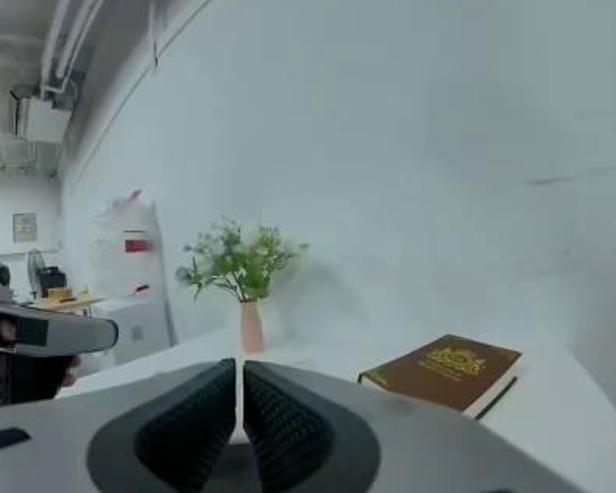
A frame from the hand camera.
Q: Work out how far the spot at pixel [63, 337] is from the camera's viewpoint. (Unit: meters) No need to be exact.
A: ~0.10 m
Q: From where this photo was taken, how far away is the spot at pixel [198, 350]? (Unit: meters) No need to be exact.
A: ~0.56 m
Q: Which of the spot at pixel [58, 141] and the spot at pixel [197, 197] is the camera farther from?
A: The spot at pixel [58, 141]
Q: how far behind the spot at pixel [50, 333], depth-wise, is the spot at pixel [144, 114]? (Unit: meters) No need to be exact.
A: ~0.95 m
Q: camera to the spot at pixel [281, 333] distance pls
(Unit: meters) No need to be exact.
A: ~0.67 m
